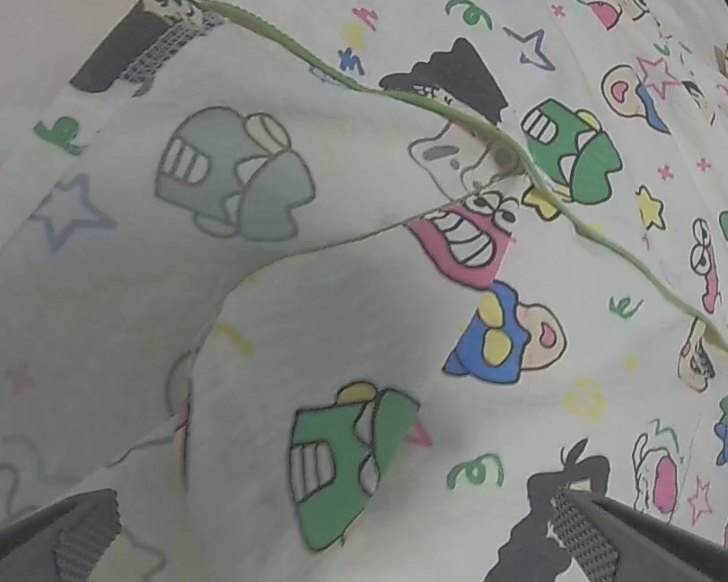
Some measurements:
The distance from the camera to the spot at (42, 416) is 9.6 centimetres.
Of the spot at (698, 70) and the spot at (664, 404), nearest the camera position is the spot at (664, 404).
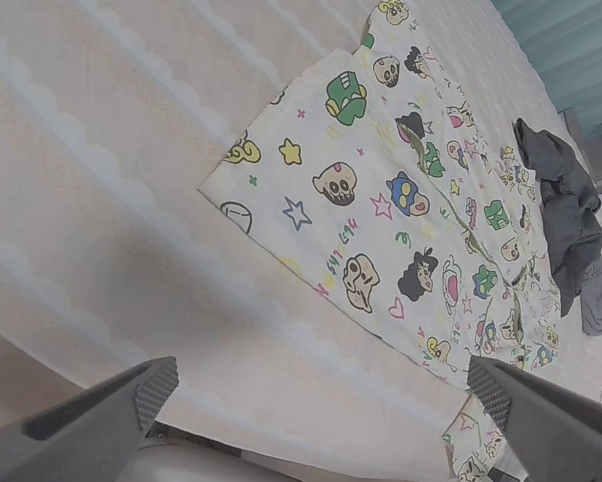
The distance from the camera to the spot at (473, 310) is 35.7 centimetres.
Of the spot at (210, 338) and the spot at (363, 140), nearest the camera position is the spot at (210, 338).
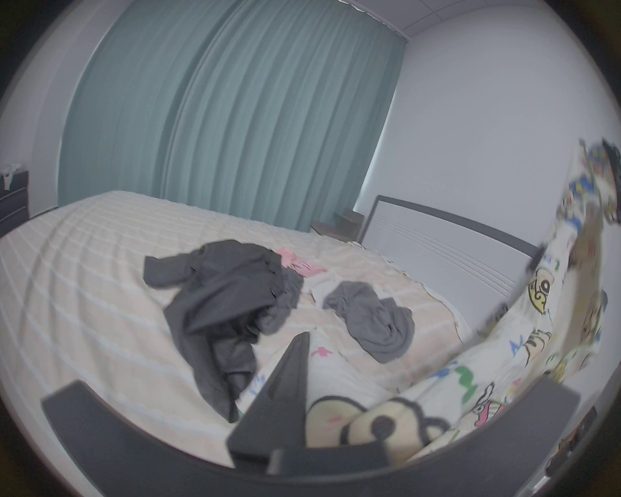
The distance from the camera to the spot at (419, 323) is 40.3 centimetres.
Of the spot at (385, 279) and the spot at (339, 212), nearest the camera position is the spot at (385, 279).
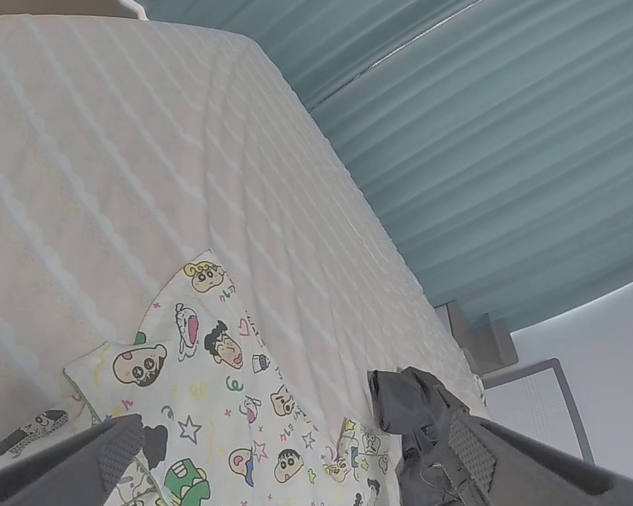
The distance from the camera to the spot at (496, 145) is 128.4 centimetres.
Of the spot at (532, 311) and the spot at (61, 180), nearest the camera position is the spot at (61, 180).
